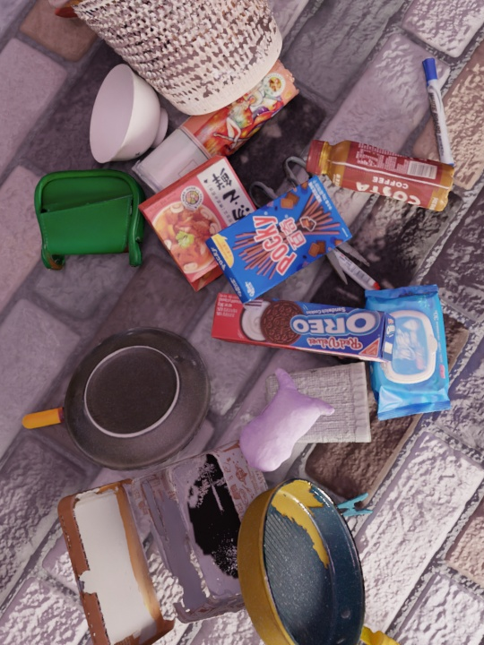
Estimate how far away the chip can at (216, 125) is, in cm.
99.2
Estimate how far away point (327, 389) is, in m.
0.909
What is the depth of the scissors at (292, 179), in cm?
99.7
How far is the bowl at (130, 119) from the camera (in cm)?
98.9
